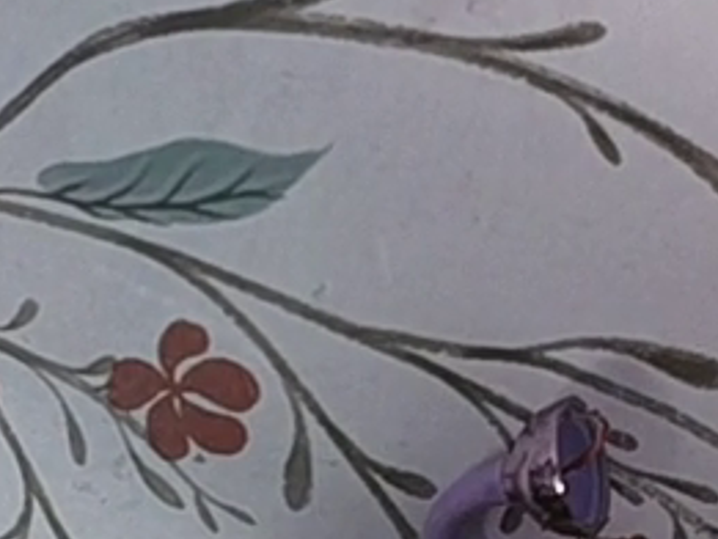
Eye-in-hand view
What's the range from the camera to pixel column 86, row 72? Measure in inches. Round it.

3 inches

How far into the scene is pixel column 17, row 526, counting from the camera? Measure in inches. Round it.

4 inches

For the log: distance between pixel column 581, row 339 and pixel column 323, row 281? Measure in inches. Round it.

1 inch

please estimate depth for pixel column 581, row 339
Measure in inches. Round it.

3 inches

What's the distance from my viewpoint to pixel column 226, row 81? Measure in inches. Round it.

3 inches

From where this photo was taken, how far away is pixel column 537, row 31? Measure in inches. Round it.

3 inches

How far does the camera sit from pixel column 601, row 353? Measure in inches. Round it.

3 inches

